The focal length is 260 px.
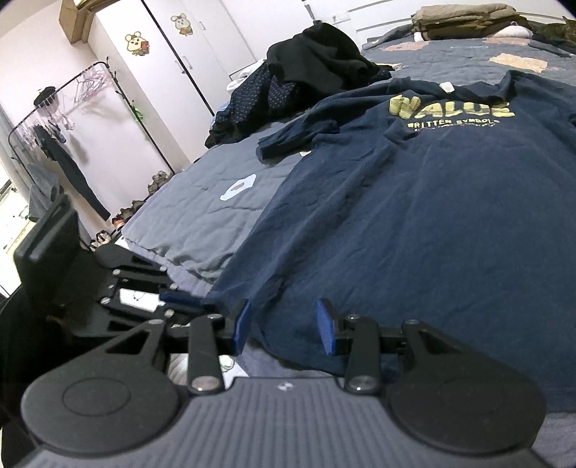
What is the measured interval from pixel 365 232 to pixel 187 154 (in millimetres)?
2077

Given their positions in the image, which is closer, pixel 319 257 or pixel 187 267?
pixel 319 257

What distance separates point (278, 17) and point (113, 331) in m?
2.531

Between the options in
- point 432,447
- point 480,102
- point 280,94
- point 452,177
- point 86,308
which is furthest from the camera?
point 280,94

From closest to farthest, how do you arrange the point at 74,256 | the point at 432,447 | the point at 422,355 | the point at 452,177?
the point at 432,447 → the point at 422,355 → the point at 74,256 → the point at 452,177

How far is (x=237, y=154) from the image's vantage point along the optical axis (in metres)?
0.634

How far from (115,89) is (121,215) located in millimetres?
1118

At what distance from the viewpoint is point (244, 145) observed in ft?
2.173

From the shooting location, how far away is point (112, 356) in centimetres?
6.0

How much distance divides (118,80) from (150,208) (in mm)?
1887

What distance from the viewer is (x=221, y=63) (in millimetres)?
1979

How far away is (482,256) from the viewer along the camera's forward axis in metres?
0.165

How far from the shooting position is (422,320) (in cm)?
15.7

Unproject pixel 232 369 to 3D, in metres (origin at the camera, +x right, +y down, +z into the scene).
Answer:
(-0.048, 0.114, 0.225)

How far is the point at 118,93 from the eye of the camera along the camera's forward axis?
1.732 metres

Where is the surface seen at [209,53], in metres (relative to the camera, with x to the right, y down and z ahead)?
(-0.652, -1.653, 1.845)

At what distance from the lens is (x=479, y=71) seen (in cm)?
45.0

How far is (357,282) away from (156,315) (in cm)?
17.6

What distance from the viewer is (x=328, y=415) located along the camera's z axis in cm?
4.7

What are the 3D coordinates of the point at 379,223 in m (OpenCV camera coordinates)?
(0.087, -0.019, 0.237)

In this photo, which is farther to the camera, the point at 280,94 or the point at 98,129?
the point at 98,129

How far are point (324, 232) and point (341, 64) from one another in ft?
1.890

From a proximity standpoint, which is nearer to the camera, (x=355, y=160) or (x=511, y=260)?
(x=511, y=260)
